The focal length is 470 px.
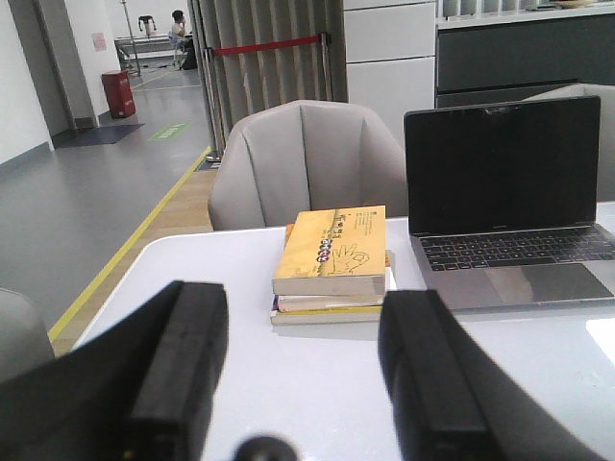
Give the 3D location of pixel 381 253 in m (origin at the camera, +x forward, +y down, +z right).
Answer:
(0.630, 0.059, 0.097)

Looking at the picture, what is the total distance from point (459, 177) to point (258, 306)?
383 millimetres

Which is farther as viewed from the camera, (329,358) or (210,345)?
(329,358)

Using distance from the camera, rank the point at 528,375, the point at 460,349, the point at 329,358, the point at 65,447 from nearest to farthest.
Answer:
the point at 65,447 < the point at 460,349 < the point at 528,375 < the point at 329,358

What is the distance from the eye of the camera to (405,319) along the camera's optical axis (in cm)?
9.9

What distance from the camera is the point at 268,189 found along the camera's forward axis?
113.7cm

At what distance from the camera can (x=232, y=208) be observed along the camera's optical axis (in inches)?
41.60

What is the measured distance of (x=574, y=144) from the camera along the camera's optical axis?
2.458 ft

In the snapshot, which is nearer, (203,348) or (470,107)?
(203,348)

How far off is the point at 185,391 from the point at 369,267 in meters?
0.532

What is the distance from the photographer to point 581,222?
778 millimetres

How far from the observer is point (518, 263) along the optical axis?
2.248 ft

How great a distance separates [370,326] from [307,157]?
630 mm

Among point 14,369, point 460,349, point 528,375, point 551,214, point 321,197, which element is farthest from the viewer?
point 321,197

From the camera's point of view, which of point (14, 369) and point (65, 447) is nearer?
point (65, 447)

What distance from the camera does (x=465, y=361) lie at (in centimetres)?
8.5

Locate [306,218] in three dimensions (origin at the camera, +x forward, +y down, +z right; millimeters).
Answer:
(771, 15, -4)

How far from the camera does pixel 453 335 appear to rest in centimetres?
9.3

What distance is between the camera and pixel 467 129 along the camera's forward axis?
75.0cm

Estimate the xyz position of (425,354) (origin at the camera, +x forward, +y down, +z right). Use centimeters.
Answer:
(8.8, 2.7, 2.2)

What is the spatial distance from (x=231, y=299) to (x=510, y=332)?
37.5 cm

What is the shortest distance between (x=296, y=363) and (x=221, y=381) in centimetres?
8.7

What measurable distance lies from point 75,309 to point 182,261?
1.535 m
